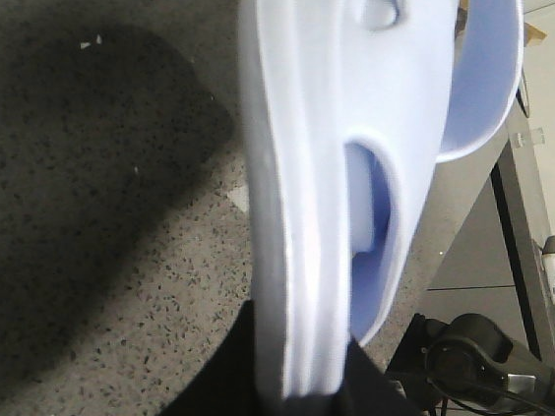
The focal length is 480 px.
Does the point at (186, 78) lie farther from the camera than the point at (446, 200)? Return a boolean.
false
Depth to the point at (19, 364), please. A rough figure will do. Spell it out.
sixteen centimetres
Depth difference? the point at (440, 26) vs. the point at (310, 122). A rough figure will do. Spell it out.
six centimetres
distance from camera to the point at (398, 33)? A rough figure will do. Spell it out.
twelve centimetres
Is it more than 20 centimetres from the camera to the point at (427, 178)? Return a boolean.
false
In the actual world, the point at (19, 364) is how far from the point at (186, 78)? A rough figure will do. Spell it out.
fifteen centimetres
